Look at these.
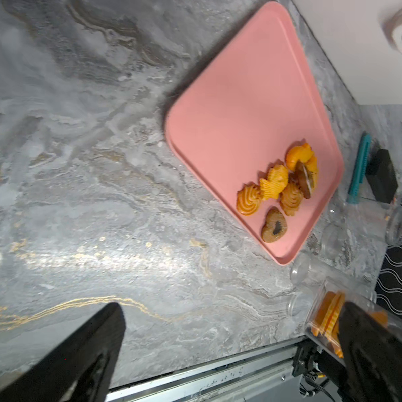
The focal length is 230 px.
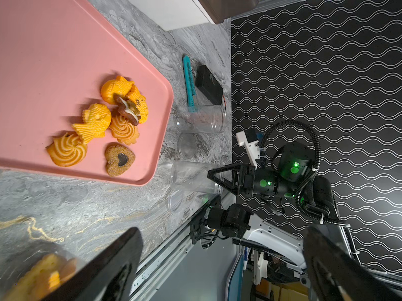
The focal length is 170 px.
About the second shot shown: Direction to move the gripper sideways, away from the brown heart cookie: right.
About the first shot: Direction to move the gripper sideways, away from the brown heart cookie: left.
